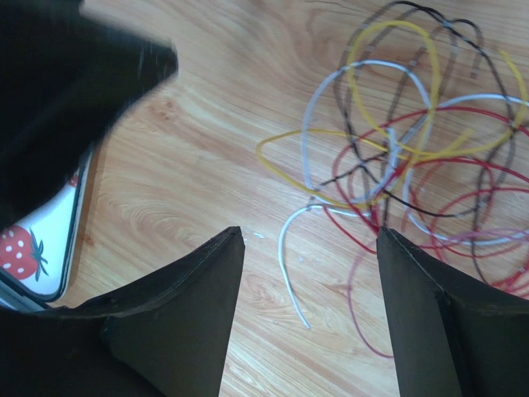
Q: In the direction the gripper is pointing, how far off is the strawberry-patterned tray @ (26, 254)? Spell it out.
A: twelve centimetres
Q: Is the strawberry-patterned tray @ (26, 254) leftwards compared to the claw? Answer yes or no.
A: yes
